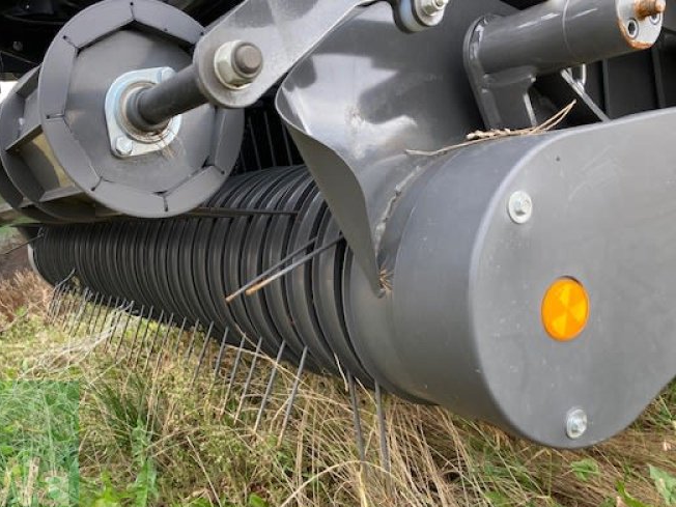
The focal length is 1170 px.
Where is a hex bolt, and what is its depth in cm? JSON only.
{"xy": [237, 63], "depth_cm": 113.9}
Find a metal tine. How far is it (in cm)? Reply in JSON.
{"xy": [291, 266], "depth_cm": 137.5}
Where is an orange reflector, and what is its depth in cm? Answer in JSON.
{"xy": [565, 309], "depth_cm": 122.8}
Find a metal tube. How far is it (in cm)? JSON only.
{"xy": [165, 100], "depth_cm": 124.7}
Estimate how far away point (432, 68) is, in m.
1.40
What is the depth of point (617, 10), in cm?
124.4
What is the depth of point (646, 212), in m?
1.29
